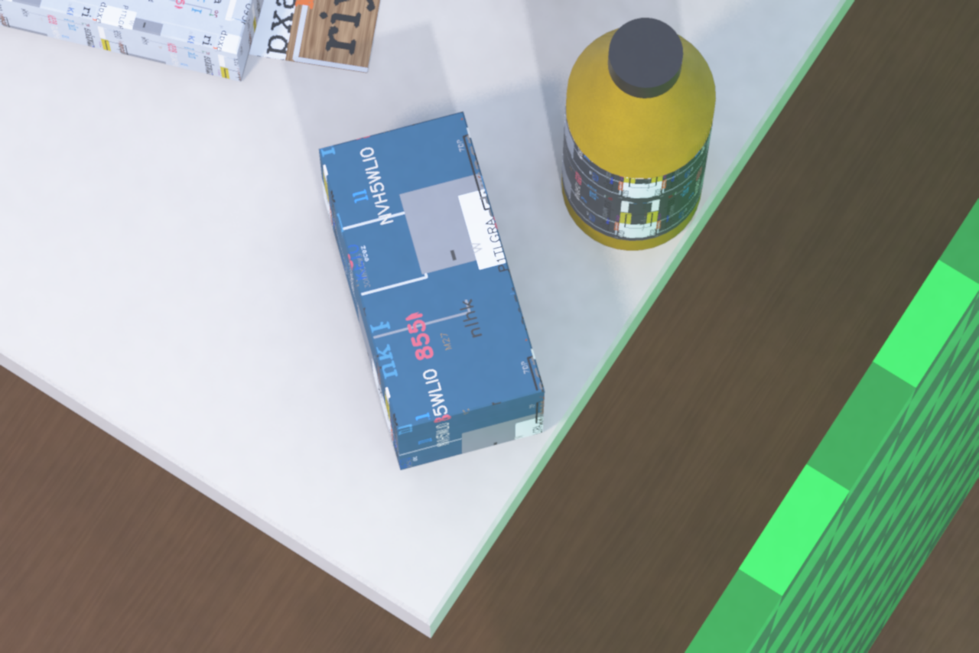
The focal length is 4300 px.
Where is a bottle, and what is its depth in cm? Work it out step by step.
Pixel: (636, 135)
Endpoints: (564, 125), (709, 143)
Size in the image = √((709 - 564)² + (143 - 125)²) = 146 px
Physical size ≈ 6.0 cm
Depth = focal length × physical size / size in the image = 4300 × 6.0 / 146 = 176.7 cm
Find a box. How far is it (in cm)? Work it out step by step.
Pixel: (432, 290)
Endpoints: (388, 131), (477, 449)
Size in the image = √((477 - 388)² + (449 - 131)²) = 330 px
Physical size ≈ 14.2 cm
Depth = focal length × physical size / size in the image = 4300 × 14.2 / 330 = 185.0 cm
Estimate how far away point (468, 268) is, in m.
1.806
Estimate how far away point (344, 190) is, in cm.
181.6
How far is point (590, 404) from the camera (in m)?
2.787
